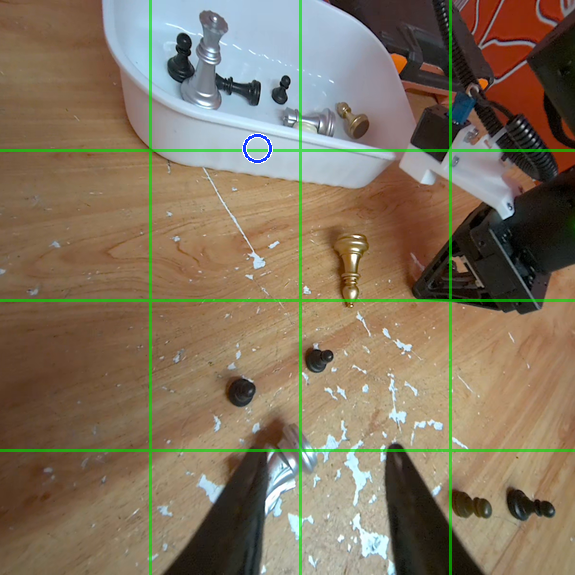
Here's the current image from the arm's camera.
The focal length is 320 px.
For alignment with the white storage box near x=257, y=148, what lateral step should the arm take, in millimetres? 48mm left.
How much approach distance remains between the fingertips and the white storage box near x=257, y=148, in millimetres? About 182mm.
